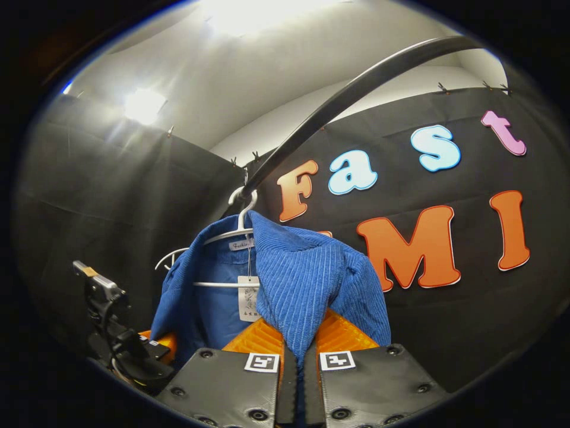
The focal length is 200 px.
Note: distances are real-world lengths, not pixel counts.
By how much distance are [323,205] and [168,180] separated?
80.3cm

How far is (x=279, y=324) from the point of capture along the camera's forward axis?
0.09m

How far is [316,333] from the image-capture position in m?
0.09

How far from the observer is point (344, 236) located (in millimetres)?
645

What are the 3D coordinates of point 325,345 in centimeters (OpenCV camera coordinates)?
(2.0, 7.6, 7.4)

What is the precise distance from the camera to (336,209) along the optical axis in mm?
696

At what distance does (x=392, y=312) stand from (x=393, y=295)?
0.245 ft

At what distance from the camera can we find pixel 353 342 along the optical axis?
7.2cm

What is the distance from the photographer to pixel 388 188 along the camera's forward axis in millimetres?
580

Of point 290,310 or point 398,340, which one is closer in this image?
point 290,310

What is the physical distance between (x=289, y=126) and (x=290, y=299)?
6.208 ft

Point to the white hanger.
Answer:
(241,232)

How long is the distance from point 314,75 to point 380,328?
2317mm

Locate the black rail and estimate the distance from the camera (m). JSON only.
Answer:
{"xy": [341, 100], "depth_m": 0.128}

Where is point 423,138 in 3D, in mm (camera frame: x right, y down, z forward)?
(511, -330, 519)

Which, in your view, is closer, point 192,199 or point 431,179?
point 431,179

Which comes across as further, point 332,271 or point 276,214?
point 276,214

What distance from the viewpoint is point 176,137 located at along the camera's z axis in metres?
0.95

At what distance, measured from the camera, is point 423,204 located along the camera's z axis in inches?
18.97
